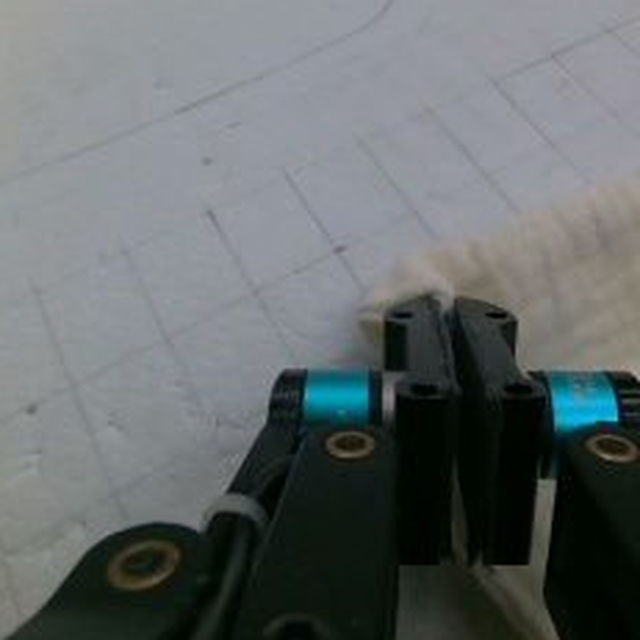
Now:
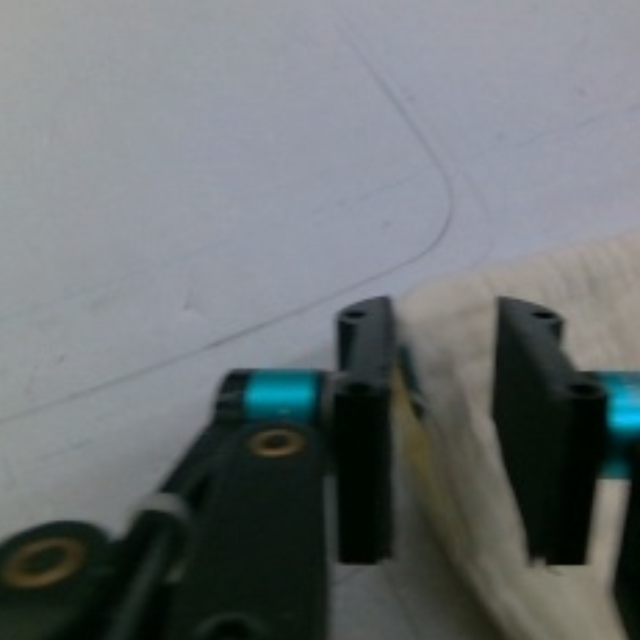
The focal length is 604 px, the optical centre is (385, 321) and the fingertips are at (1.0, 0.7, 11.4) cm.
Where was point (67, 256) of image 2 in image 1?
[48, 57]
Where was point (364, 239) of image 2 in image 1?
[314, 18]
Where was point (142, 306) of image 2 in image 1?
[117, 87]
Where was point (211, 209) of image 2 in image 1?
[173, 9]
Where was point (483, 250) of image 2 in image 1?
[425, 13]
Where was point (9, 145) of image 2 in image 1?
out of view
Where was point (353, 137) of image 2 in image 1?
out of view
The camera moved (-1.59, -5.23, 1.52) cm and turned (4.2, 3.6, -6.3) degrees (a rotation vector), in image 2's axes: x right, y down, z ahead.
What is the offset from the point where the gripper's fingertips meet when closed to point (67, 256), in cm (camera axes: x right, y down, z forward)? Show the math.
In image 1: (48, 57)
Lens distortion: small
Corrected for the turn = (48, 57) rotated by (-4.2, -3.6, 6.3) degrees = (37, 63)
Disparity in y = 63 - 256 = -193 px
Pixels from centre = 63 - 321 = -258 px
Depth = (focal length × move down - pixels from centre × move ahead) / disparity = (604 × (-5.23) - (-258) × 1.52) / (-193) = (-3158.92 - (-392.16)) / (-193) = -2766.76 / (-193) = 14.3 cm
Right of the camera = (x - centre x) × depth / focal length = (67 - 385) × 14.3 / 604 = -7.5 cm
Down from the camera = (y - centre y) × depth / focal length = (256 - 321) × 14.3 / 604 = -1.5 cm
From the fingertips = (right, down, depth) - fingertips = (-7.5, -1.5, 14.3) - (1.0, 0.7, 11.4) = (-8.5, -2.2, 2.9) cm
Between the fingers? no
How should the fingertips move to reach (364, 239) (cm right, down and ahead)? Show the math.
In image 1: (314, 18)
Lens distortion: small
Corrected for the turn = (314, 18) rotated by (-4.2, -3.6, 6.3) degrees = (309, 62)
Disparity in y = 62 - 239 = -177 px
Pixels from centre = 62 - 321 = -259 px
Depth = (focal length × move down - pixels from centre × move ahead) / disparity = (604 × (-5.23) - (-259) × 1.52) / (-177) = (-3158.92 - (-393.68)) / (-177) = -2765.24 / (-177) = 15.6 cm
Right of the camera = (x - centre x) × depth / focal length = (364 - 385) × 15.6 / 604 = -0.5 cm
Down from the camera = (y - centre y) × depth / focal length = (239 - 321) × 15.6 / 604 = -2.1 cm
From the fingertips = (right, down, depth) - fingertips = (-0.5, -2.1, 15.6) - (1.0, 0.7, 11.4) = (-1.5, -2.8, 4.2) cm
Between the fingers? no
